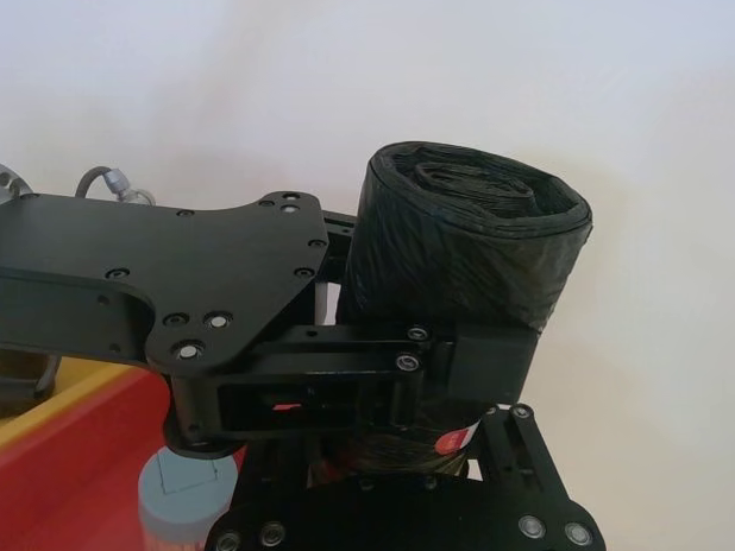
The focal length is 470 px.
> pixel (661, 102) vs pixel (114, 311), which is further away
Pixel (661, 102).
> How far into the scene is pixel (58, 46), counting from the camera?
32.2 centimeters.
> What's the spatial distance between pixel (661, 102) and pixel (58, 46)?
36.9 centimeters.
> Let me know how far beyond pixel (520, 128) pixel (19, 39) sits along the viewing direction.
13.1 centimeters.
